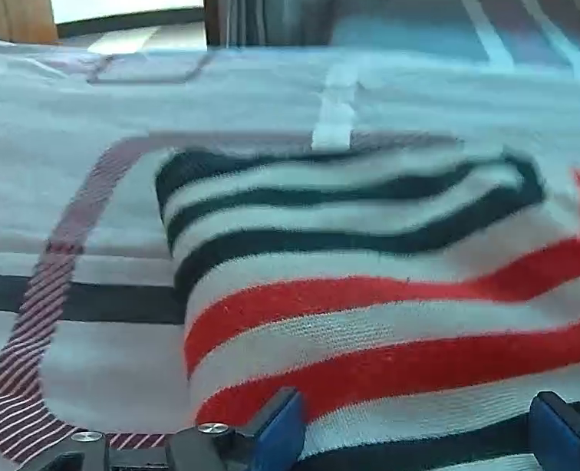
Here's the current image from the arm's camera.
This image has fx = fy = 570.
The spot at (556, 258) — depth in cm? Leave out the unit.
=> 18.7
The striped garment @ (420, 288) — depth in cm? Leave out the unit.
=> 17.7
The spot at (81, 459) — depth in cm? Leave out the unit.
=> 9.1
